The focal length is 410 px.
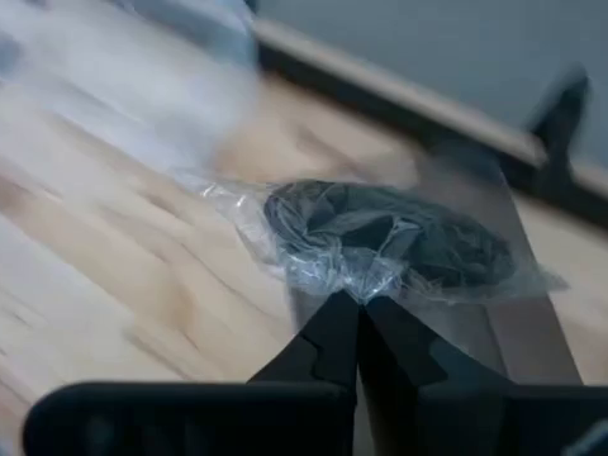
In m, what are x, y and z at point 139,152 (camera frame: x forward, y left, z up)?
(0.363, 0.143, 0.066)

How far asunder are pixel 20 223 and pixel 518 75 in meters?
0.444

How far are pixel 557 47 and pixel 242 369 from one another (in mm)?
373

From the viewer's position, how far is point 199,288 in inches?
12.68

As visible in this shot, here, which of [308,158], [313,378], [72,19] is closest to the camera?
[313,378]

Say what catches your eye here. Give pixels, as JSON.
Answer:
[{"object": "round greyish disc", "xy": [386, 243]}]

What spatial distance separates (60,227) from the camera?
0.353m

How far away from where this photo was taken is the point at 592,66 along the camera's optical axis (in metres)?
0.337

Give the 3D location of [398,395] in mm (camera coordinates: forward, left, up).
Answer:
(67, -15, -27)

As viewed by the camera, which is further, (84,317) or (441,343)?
(84,317)

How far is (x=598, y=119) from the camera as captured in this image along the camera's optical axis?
321mm

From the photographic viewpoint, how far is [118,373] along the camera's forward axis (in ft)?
1.021

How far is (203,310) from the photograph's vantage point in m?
0.317

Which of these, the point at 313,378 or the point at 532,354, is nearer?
the point at 313,378

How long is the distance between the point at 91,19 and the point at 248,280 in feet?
1.027

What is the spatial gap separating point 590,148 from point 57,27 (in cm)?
50.2

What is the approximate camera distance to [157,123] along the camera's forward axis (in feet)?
1.211

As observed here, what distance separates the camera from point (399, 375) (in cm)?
6.5
